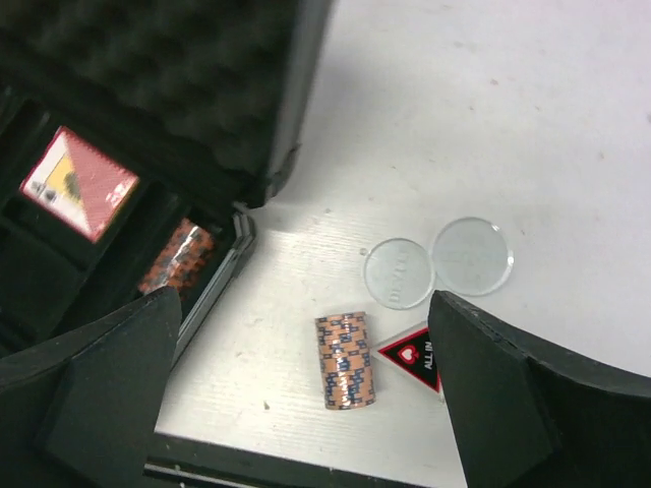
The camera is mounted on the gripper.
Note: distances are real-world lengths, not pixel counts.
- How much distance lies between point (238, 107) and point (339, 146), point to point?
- I get 0.116 metres.
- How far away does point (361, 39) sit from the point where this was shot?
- I'd say 0.400 metres.
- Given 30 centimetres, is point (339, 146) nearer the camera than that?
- no
